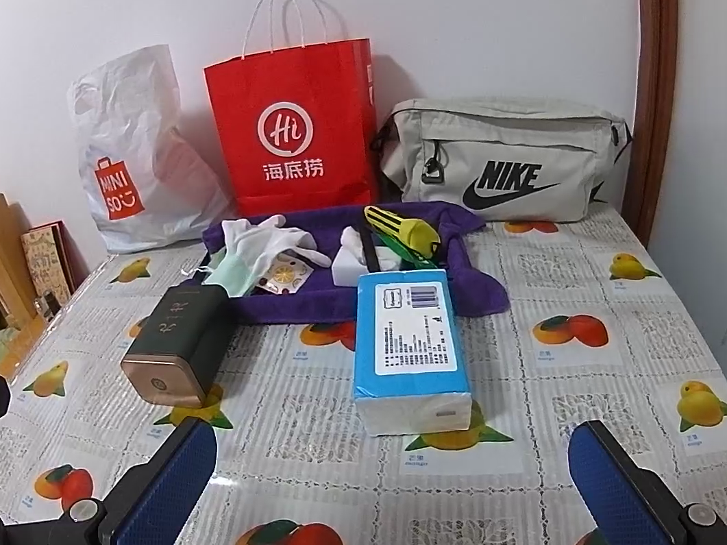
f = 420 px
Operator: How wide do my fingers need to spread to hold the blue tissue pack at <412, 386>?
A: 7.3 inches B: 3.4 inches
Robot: B
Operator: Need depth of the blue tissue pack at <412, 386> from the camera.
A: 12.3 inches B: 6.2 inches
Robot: A
